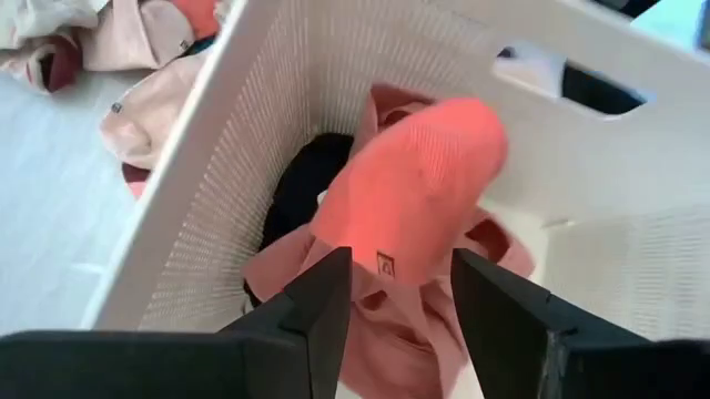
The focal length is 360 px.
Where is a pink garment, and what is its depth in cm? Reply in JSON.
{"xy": [141, 38], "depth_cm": 29.2}
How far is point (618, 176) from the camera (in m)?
0.246
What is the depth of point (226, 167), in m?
0.155
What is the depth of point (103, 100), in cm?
31.7
